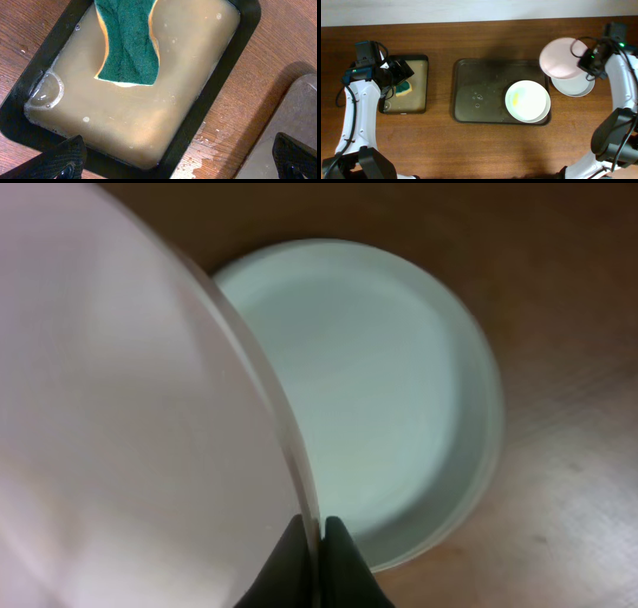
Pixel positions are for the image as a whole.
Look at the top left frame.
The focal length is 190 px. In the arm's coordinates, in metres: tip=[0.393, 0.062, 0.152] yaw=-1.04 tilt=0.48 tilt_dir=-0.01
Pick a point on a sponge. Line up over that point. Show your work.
Sponge: pixel (128, 29)
Going straight down, the gripper lands at: (148, 97)
Offset right in the picture ~ -0.025 m
Offset up in the picture ~ 0.078 m
Picture right, in the arm's axes = (cos(yaw), sin(yaw)) = (cos(-1.04), sin(-1.04)) = (0.506, -0.862)
Picture up, in the arm's axes = (-sin(yaw), cos(yaw)) = (0.862, 0.506)
Move = offset right * picture right + offset up * picture up = -0.025 * (0.506, -0.862) + 0.078 * (0.862, 0.506) = (0.055, 0.061) m
Target = tip + move = (0.393, 0.062) + (0.055, 0.061) = (0.448, 0.123) m
Length of the move = sqrt(0.055**2 + 0.061**2) = 0.082 m
Lined up before the move (within 0.02 m)? 0.082 >= 0.02, so no
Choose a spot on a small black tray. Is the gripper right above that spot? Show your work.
Small black tray: pixel (220, 76)
Going straight down, the gripper lands at: (148, 97)
Offset right in the picture ~ 0.090 m
Offset up in the picture ~ 0.027 m
Picture right, in the arm's axes = (cos(yaw), sin(yaw)) = (cos(-1.04), sin(-1.04)) = (0.506, -0.862)
Picture up, in the arm's axes = (-sin(yaw), cos(yaw)) = (0.862, 0.506)
Move = offset right * picture right + offset up * picture up = 0.090 * (0.506, -0.862) + 0.027 * (0.862, 0.506) = (0.069, -0.064) m
Target = tip + move = (0.393, 0.062) + (0.069, -0.064) = (0.462, -0.002) m
Length of the move = sqrt(0.069**2 + (-0.064)**2) = 0.094 m
Lined up (within 0.02 m)? 0.094 >= 0.02, so no
